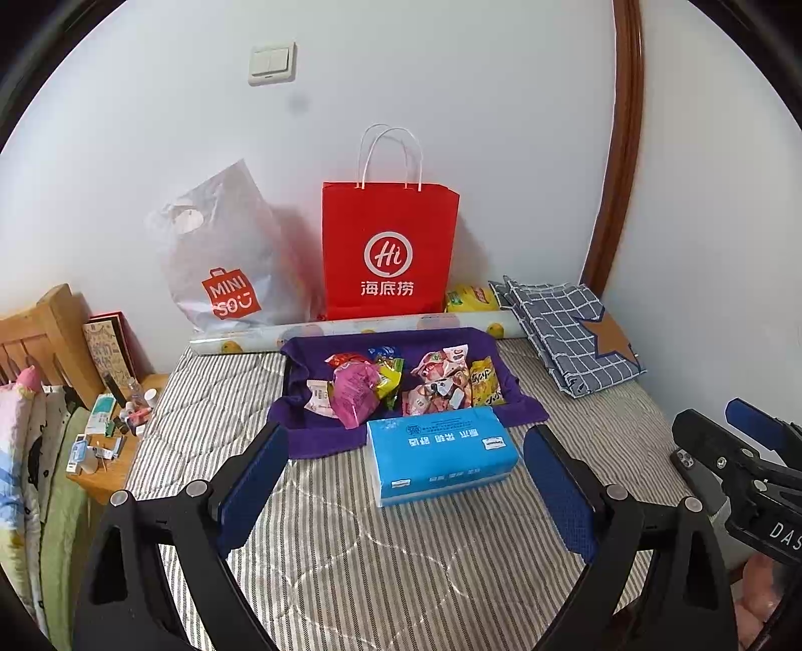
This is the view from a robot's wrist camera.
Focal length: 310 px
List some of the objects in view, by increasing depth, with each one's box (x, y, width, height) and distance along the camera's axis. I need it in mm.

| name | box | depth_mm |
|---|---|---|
| blue tissue box | [366, 407, 152, 100] | 297 |
| purple cloth | [268, 328, 280, 131] | 338 |
| pink snack bag | [330, 362, 51, 67] | 366 |
| pink snack bag | [402, 385, 29, 31] | 389 |
| yellow snack bag | [374, 364, 28, 36] | 402 |
| yellow snack bag | [470, 356, 35, 51] | 411 |
| white plastic bag | [145, 160, 165, 173] | 423 |
| pink snack bag | [411, 345, 57, 36] | 454 |
| red paper bag | [322, 172, 137, 147] | 515 |
| folded plaid cushion | [490, 276, 155, 122] | 565 |
| yellow plastic package | [446, 285, 53, 27] | 648 |

